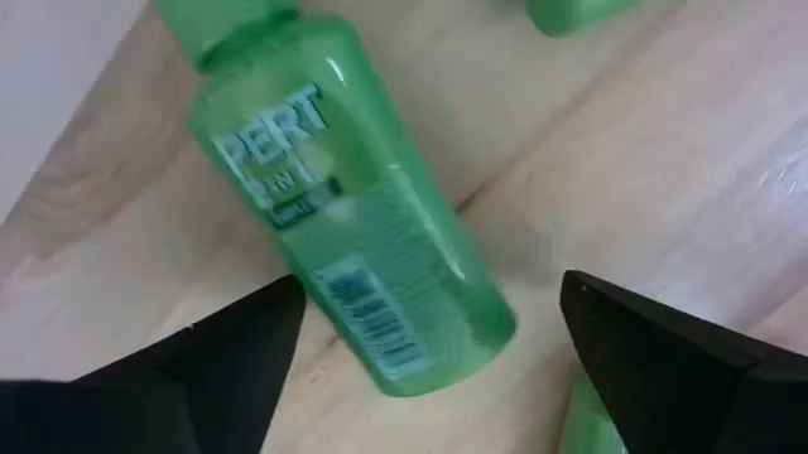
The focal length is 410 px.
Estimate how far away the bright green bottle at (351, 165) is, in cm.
7.9
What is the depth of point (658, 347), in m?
0.07
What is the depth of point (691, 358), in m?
0.07
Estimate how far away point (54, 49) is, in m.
0.08
